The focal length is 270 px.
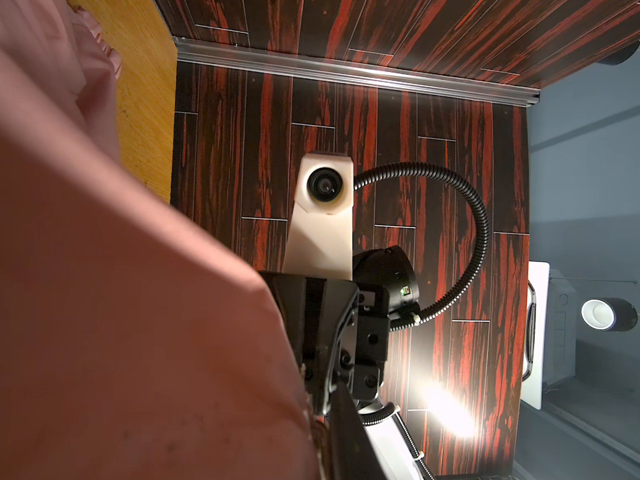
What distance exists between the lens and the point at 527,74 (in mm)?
708

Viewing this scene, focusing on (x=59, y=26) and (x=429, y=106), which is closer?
(x=59, y=26)

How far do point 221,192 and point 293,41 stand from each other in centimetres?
35.6

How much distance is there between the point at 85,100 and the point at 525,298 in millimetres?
980

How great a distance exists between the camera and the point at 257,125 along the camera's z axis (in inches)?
26.47

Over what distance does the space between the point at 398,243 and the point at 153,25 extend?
0.67 meters

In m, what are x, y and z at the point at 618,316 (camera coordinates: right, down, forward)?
(1.585, 0.382, 1.509)

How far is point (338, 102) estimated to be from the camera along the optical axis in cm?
70.9

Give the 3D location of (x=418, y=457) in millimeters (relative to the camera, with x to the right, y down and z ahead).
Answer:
(115, 241, 327)

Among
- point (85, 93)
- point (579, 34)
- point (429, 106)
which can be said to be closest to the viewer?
point (85, 93)

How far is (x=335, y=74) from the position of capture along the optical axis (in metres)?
0.69

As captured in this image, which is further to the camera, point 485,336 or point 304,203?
point 485,336

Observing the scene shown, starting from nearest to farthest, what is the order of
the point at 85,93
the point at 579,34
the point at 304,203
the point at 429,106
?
the point at 304,203 → the point at 85,93 → the point at 579,34 → the point at 429,106

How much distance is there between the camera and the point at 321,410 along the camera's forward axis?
0.260 ft

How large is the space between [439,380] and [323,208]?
0.76m

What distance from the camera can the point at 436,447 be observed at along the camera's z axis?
0.76 metres

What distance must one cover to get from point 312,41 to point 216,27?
8.15 inches

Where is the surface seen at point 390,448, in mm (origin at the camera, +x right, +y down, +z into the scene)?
(76, 211, 298)

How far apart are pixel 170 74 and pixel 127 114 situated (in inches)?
8.32

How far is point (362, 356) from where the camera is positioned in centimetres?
18.6

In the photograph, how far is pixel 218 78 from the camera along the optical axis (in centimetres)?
66.0

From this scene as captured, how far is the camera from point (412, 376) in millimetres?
735

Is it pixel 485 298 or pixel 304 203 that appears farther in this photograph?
pixel 485 298
